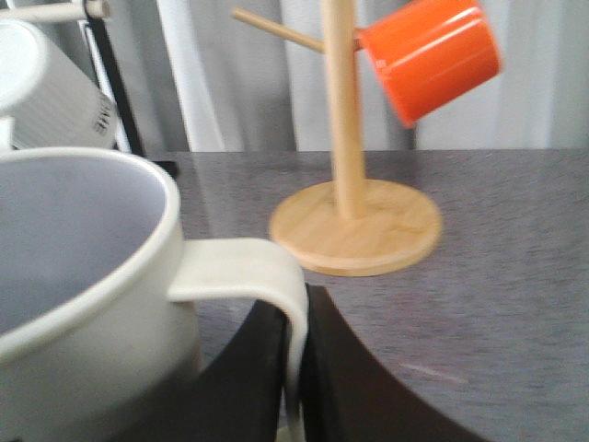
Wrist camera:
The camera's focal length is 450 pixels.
(1) What is the depth value of the spot at pixel (x=550, y=145)?
Solution: 45.8 cm
(2) Along the viewing direction, how far away is the spot at pixel (x=360, y=180)?
Solution: 33.9 cm
(3) Range to the spot at pixel (x=390, y=163)?
Solution: 46.2 cm
